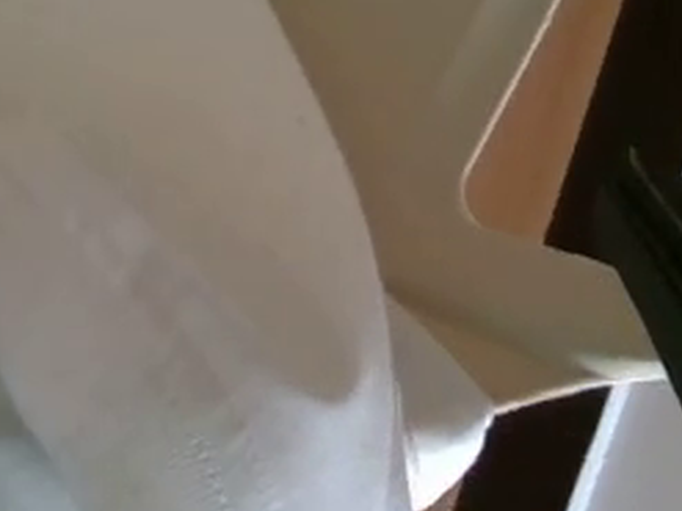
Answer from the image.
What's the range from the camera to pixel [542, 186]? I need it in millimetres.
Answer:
684
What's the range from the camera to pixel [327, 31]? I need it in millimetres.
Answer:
242
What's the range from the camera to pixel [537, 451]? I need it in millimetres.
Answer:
713
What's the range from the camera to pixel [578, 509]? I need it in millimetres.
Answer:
691
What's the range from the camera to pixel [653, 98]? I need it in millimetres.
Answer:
677
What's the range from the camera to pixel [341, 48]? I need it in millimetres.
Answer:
239
